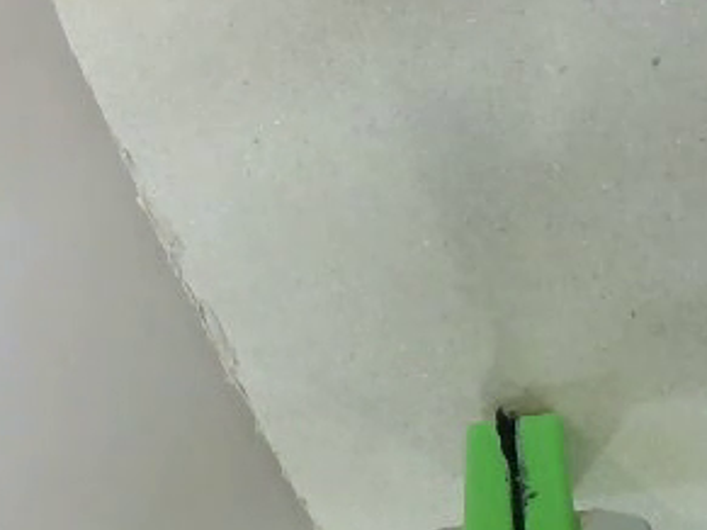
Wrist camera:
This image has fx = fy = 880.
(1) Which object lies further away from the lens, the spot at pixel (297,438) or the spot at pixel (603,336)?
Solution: The spot at pixel (297,438).
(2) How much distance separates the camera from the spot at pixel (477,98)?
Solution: 0.141m.
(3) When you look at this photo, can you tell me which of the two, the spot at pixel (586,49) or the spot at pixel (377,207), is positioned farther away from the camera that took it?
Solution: The spot at pixel (377,207).
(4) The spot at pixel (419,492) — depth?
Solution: 0.170m.
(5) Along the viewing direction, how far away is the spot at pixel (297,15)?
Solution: 0.144m.
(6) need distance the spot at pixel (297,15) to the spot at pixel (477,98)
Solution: 0.033m.
